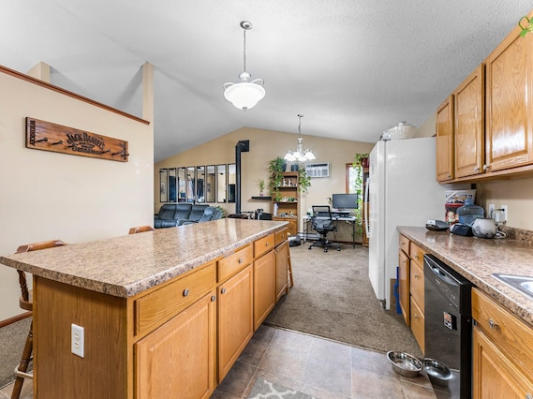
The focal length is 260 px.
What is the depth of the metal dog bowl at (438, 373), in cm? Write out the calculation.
Endpoints: (420, 360), (451, 378)
Real size: about 18.9 cm
Size in pixels = sqrt((451 - 420)^2 + (378 - 360)^2) = 36 px
Depth = focal length * real size / size in pixels = 260 * 18.9 / 36 = 136.5 cm
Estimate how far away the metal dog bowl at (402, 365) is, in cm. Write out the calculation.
Endpoints: (386, 356), (422, 371)
Real size: about 27.0 cm
Size in pixels = sqrt((422 - 386)^2 + (371 - 356)^2) = 39 px
Depth = focal length * real size / size in pixels = 260 * 27.0 / 39 = 180.0 cm
